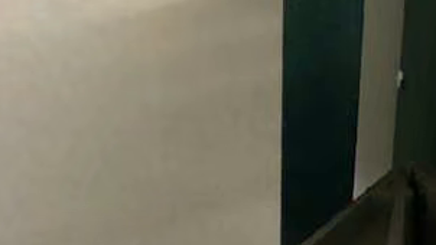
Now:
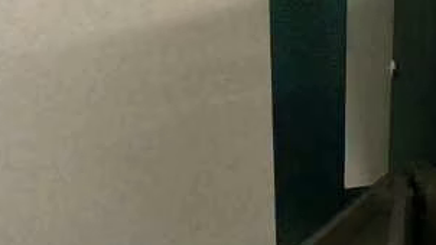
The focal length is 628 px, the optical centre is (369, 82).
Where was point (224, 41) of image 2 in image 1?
[236, 132]
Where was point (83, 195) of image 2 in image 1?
out of view
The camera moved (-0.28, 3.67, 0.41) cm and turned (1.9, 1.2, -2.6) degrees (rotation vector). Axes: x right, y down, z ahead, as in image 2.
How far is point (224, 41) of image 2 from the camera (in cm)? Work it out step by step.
Match in image 1: (236, 132)
Lens distortion: small
Corrected for the turn = (236, 132) rotated by (-1.9, -1.2, 2.6) degrees = (219, 147)
Disparity in y = 147 - 41 = 106 px
Pixels from centre = 147 - 82 = 65 px
Depth = (focal length * move down - pixels from centre * move ahead) / disparity = (628 * 3.67 - 65 * 0.41) / 106 = (2304.76 - 26.65) / 106 = 2278.11 / 106 = 21.5 cm
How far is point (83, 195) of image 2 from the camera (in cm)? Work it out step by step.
Match in image 1: out of view, so can't triangulate
Estimated depth ≈ 22.4 cm
